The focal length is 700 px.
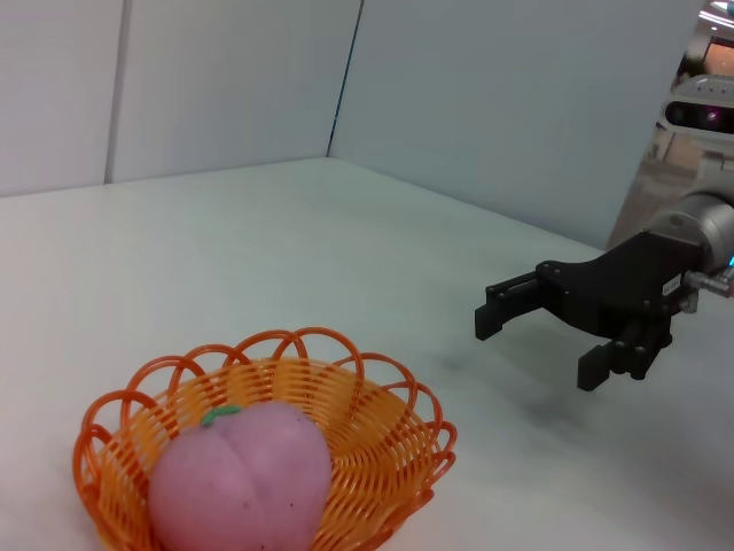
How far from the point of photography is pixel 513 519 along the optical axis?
0.317m

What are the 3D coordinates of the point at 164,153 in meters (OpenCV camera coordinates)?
(-0.180, -0.117, 0.651)

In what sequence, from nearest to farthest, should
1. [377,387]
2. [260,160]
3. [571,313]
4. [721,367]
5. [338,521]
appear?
[338,521] < [377,387] < [571,313] < [721,367] < [260,160]

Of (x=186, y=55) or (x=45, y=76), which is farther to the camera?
(x=186, y=55)

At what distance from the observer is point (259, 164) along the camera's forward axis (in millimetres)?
793

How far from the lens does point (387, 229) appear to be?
27.10 inches

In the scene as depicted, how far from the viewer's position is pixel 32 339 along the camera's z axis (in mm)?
357

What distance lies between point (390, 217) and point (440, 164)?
0.184m

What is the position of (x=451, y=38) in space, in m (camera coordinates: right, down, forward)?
(0.109, -0.286, 0.835)

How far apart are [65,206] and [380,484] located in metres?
0.366

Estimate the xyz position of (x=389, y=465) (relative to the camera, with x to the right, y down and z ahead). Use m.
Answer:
(0.013, 0.081, 0.304)

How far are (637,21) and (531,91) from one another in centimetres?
12.8

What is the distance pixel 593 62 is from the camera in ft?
2.557

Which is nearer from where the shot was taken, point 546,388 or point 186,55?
point 546,388

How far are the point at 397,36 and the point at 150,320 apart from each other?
22.96 inches

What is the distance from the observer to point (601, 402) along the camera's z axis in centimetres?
44.9

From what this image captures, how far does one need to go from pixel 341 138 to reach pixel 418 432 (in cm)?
66.6

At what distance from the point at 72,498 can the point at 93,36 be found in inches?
15.35

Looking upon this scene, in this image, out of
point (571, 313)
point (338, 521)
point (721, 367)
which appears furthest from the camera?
point (721, 367)

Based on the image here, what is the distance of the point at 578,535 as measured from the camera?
12.50 inches

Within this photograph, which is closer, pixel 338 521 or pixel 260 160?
pixel 338 521

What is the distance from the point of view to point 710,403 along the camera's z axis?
48.8 cm

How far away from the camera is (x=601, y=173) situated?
0.808 metres
